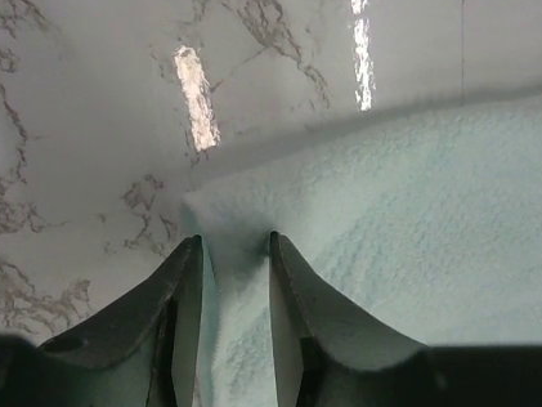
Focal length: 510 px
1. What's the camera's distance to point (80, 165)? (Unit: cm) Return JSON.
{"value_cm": 13.5}
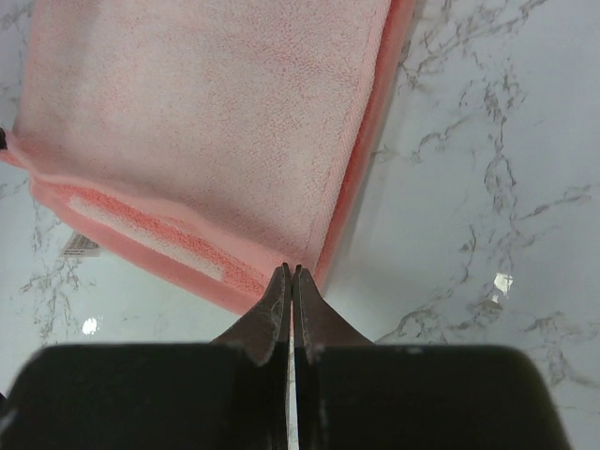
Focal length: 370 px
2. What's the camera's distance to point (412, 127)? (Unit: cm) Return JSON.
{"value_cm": 16.3}
